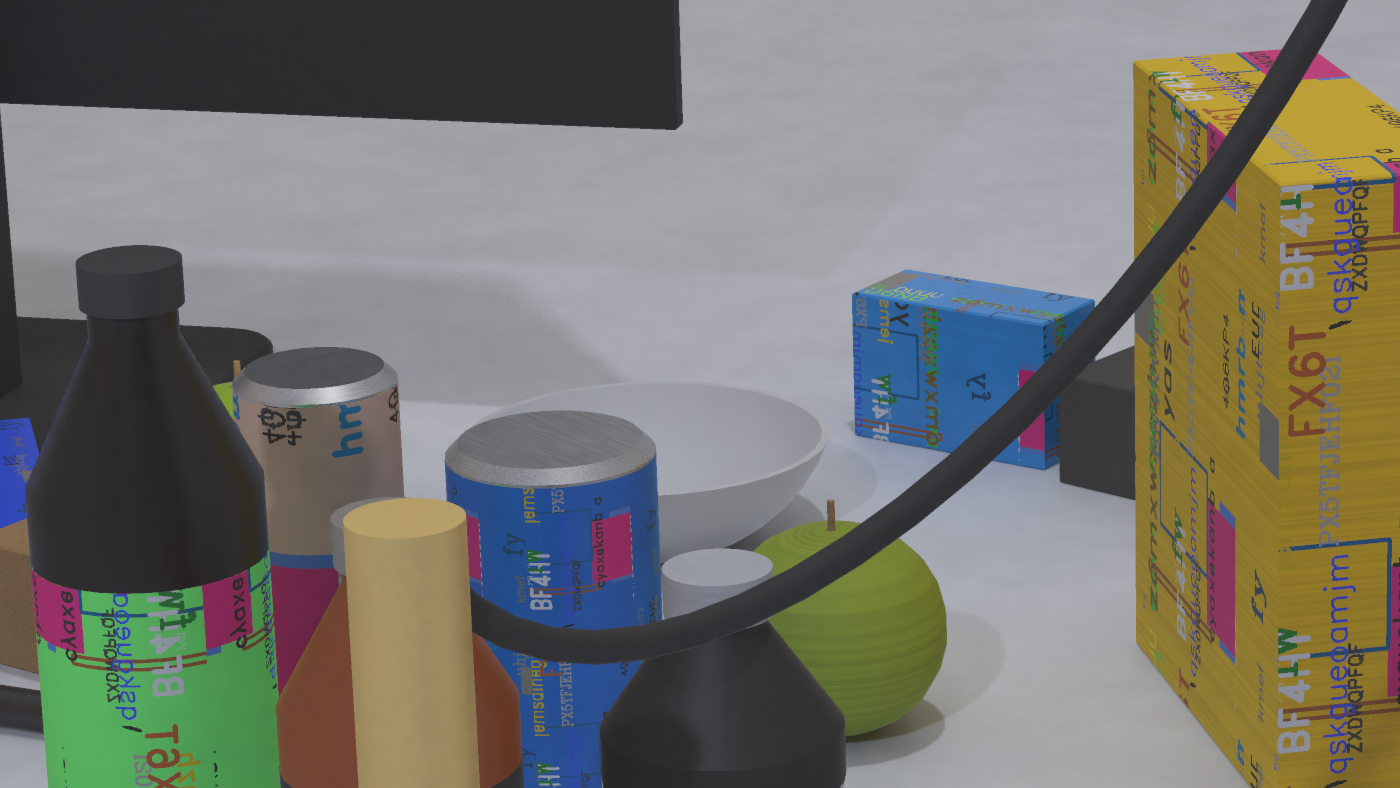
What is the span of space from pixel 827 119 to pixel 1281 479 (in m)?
0.915

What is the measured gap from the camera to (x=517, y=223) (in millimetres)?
2165

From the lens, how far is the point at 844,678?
1.516 m

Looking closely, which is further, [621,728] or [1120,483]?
[1120,483]

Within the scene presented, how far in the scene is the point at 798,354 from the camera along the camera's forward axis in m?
1.957

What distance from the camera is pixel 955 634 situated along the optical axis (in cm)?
163.8

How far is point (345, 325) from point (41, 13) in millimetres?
221

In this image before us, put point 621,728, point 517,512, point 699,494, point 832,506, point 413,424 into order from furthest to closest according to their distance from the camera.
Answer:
point 413,424 → point 699,494 → point 832,506 → point 517,512 → point 621,728

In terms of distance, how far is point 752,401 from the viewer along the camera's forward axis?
1783 millimetres

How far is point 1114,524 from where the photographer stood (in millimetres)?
1742

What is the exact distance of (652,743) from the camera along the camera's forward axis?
126.0 centimetres

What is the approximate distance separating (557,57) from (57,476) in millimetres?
527

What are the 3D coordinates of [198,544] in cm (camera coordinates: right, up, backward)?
(-14.1, -4.2, -132.3)

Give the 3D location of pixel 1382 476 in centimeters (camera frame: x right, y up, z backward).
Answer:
(20.9, -2.5, -144.2)

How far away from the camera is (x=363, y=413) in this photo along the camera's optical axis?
1491 millimetres

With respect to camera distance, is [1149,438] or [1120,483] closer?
[1149,438]

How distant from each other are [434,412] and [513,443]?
0.436m
